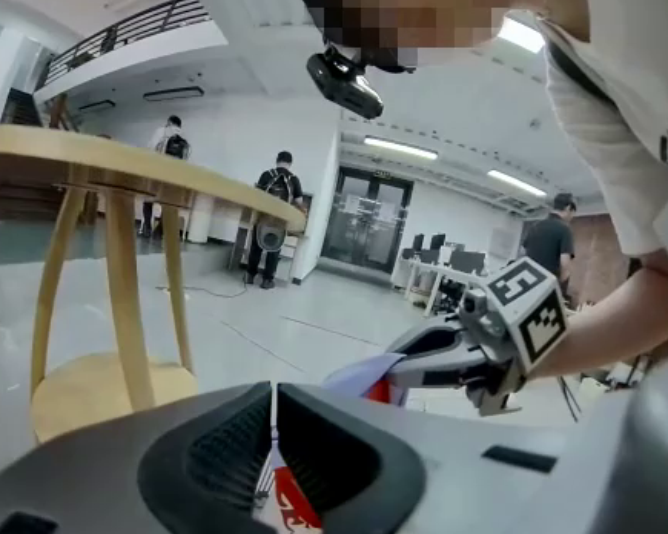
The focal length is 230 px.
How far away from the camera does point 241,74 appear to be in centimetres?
261.8

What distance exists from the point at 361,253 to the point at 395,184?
1700 millimetres

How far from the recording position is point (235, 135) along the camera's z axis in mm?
3087

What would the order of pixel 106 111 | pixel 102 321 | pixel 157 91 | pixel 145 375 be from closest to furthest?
pixel 145 375 < pixel 102 321 < pixel 157 91 < pixel 106 111

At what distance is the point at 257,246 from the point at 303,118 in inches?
81.23

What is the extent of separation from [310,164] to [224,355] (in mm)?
2849

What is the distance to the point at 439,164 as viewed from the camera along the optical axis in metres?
4.57

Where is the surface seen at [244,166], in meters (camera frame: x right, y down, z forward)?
(-1.280, -1.548, 3.135)

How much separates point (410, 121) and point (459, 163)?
1.56 meters

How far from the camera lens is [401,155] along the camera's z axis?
4572 millimetres

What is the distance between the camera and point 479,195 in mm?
5006

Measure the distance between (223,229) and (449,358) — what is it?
3.57 metres

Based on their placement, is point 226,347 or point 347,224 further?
point 347,224

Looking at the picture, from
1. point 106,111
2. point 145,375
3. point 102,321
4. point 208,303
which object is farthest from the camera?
point 106,111

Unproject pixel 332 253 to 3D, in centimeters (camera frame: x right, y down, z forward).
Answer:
(-2.9, -29.2, 522.2)

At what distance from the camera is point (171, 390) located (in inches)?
16.23

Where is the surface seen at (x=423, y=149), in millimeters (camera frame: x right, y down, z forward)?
(1473, -1829, 3509)

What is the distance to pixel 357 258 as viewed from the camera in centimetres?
524.1

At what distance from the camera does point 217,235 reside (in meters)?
3.24

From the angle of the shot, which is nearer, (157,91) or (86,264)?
(86,264)

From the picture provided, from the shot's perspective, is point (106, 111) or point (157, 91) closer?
point (157, 91)

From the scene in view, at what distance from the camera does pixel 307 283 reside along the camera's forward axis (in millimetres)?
3549

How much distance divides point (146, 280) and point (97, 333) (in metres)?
0.83
